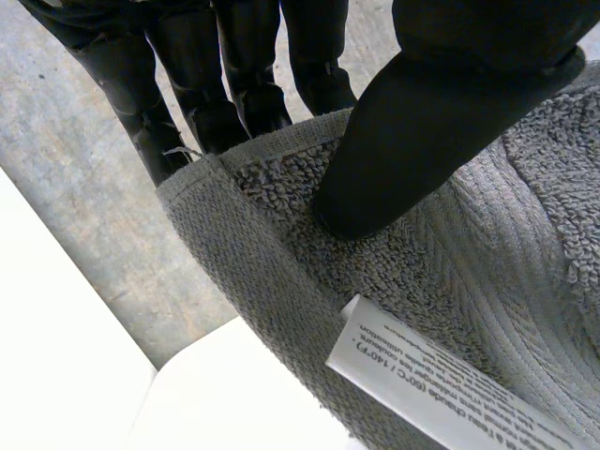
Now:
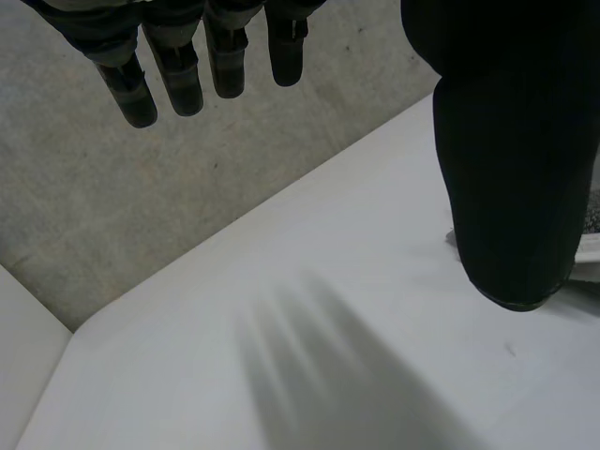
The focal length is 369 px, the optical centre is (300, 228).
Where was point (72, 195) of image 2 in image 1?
[168, 235]
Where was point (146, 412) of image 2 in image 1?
out of view
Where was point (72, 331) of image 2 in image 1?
[158, 369]
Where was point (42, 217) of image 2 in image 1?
[140, 256]
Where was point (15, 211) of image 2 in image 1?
[118, 248]
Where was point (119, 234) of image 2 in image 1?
[207, 275]
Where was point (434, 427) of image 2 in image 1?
out of view
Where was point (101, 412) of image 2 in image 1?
out of view
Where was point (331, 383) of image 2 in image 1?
out of view
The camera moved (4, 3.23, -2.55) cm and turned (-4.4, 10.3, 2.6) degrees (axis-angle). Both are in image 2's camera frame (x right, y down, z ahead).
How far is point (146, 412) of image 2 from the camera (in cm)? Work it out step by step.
Match in image 1: out of view, so can't triangulate
Estimated depth ≈ 33.4 cm
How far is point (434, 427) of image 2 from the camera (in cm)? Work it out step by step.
Match in image 1: out of view, so can't triangulate
Estimated depth ≈ 20.7 cm
